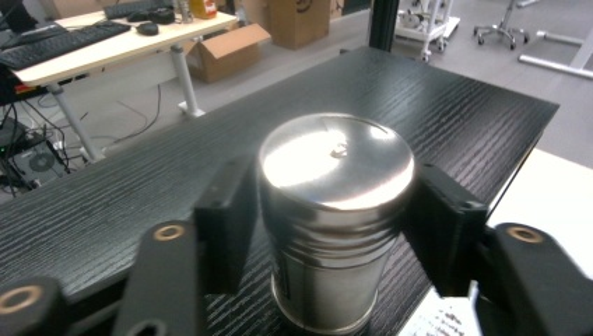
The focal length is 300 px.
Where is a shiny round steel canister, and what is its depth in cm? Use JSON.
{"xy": [336, 210], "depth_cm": 5.7}
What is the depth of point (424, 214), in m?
0.081
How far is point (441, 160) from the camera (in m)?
0.195
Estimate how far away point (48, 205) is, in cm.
17.2
